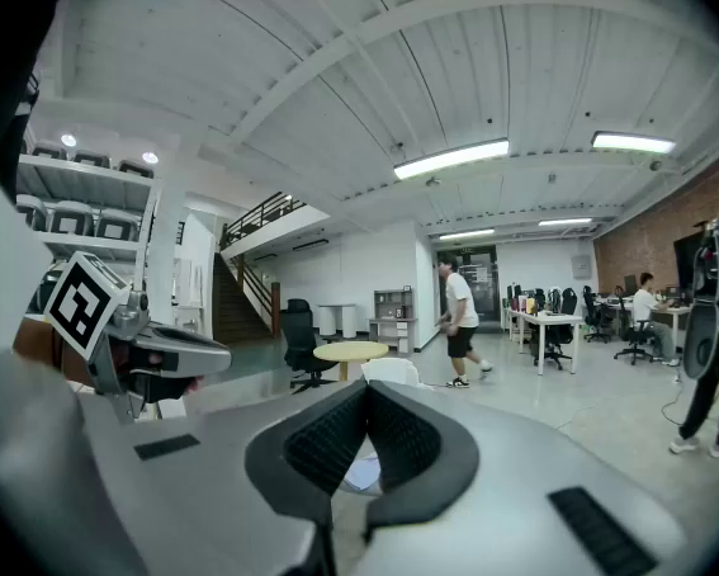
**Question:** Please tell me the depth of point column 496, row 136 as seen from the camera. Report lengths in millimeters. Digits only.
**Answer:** 1491

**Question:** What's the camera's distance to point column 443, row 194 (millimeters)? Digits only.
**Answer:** 2920

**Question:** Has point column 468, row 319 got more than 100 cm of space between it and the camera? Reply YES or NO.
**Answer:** YES

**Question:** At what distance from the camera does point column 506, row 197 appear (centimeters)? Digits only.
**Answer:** 271.3

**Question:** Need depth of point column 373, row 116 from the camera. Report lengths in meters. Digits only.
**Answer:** 1.507

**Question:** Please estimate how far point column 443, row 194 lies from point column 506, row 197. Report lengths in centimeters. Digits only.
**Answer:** 123.0

